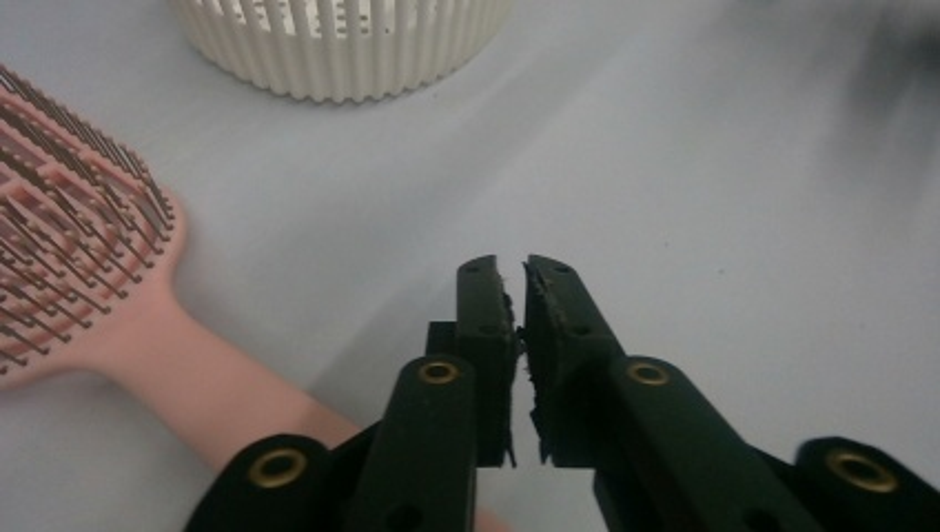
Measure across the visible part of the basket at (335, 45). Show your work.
Physical size: about 10.6 cm
Edge pixels: (198, 50), (479, 50)
Size in the image = 479 - 198 = 281 px
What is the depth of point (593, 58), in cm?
21.6
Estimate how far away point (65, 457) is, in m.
0.12
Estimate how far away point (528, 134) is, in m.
0.19
